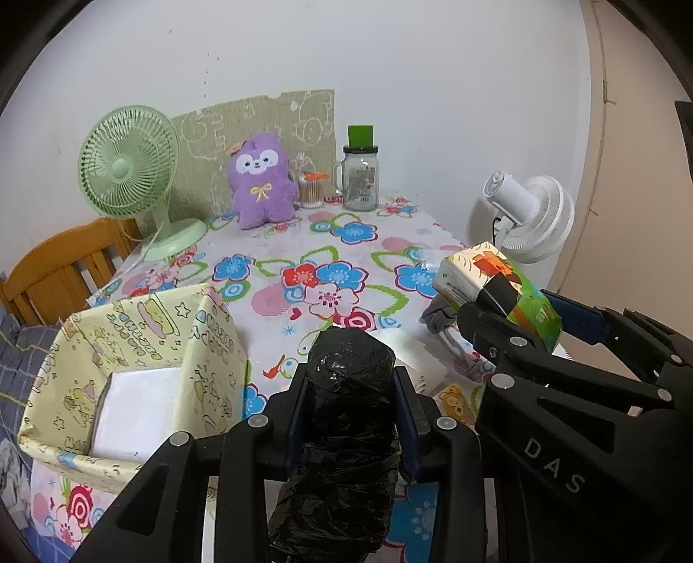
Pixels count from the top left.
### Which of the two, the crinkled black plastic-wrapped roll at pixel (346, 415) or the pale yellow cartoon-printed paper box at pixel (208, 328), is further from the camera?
the pale yellow cartoon-printed paper box

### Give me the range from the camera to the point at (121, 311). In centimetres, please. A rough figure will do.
18 centimetres

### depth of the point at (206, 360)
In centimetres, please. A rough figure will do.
15 centimetres

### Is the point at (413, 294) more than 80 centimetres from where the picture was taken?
no

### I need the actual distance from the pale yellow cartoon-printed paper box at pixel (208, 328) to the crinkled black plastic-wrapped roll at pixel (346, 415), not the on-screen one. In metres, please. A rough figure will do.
0.12 metres

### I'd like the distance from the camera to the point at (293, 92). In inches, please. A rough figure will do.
18 inches

